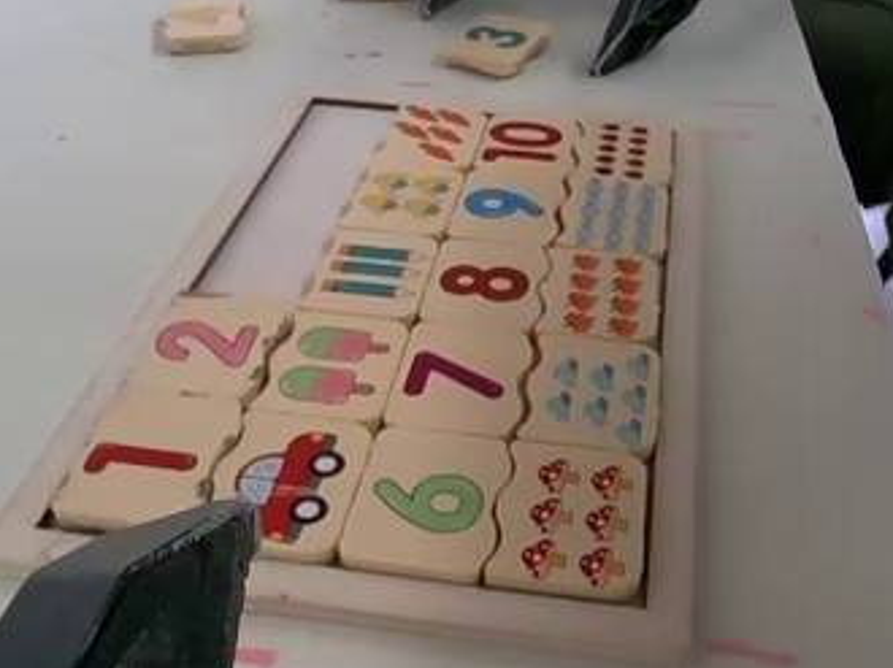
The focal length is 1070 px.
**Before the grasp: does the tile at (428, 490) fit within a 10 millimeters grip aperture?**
no

